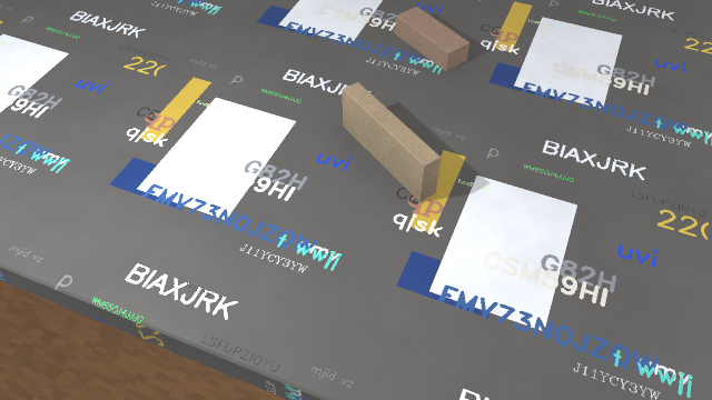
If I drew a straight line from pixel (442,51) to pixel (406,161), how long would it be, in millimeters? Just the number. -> 173
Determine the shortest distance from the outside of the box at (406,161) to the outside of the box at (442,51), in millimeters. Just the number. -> 115
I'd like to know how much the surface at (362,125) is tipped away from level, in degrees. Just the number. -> 90
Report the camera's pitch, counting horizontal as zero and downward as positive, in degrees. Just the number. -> 49
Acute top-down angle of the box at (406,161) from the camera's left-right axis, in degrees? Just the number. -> 55
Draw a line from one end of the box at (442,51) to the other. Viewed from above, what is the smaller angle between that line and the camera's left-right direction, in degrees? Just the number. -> 52
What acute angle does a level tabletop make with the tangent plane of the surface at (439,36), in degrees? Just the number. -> 0
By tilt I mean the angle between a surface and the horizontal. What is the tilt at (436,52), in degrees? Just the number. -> 89
